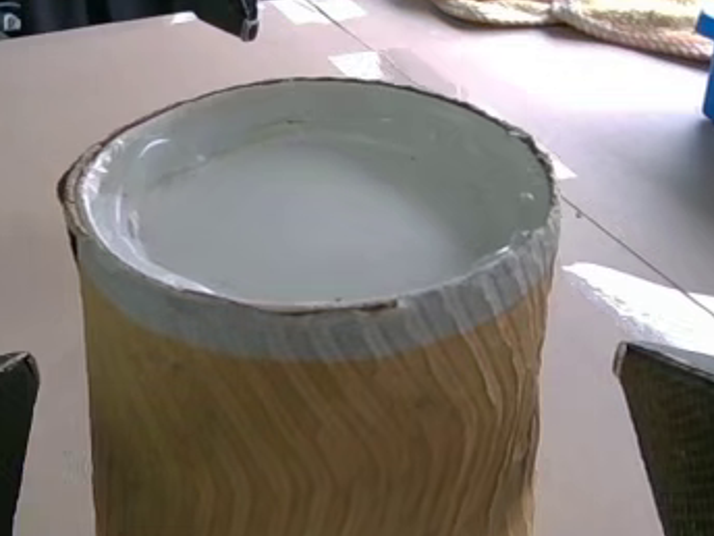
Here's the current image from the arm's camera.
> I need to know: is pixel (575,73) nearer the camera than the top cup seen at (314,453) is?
no
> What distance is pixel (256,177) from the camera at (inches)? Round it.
4 in
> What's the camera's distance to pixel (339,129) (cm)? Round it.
12 cm
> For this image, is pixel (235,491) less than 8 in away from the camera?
yes
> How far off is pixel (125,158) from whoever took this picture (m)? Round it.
0.10 m
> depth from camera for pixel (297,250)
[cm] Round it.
9 cm
